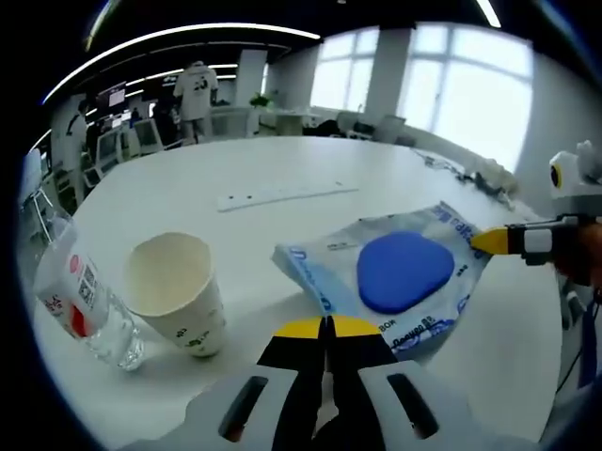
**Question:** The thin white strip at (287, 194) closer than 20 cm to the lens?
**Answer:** no

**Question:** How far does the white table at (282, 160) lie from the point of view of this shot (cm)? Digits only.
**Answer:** 52.9

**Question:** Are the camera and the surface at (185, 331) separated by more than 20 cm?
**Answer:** no

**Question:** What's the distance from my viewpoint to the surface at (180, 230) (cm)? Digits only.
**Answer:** 23.2

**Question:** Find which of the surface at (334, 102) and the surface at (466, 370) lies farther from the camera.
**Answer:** surface at (334, 102)

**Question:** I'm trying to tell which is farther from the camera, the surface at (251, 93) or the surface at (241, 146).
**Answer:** surface at (251, 93)

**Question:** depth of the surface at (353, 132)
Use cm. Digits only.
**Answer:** 226.0

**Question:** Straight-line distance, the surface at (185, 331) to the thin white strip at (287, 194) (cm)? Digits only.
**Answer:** 30.1

